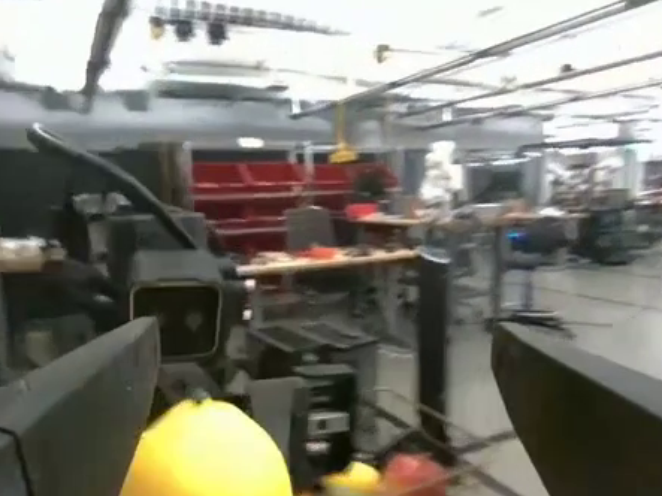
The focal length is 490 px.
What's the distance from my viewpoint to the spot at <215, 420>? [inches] 5.4 in
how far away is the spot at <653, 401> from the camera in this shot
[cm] 7.5 cm
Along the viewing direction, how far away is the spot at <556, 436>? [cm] 8.9 cm
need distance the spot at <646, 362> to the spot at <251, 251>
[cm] 300.7 cm
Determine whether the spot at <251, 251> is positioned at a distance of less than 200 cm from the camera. No
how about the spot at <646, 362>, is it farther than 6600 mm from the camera No
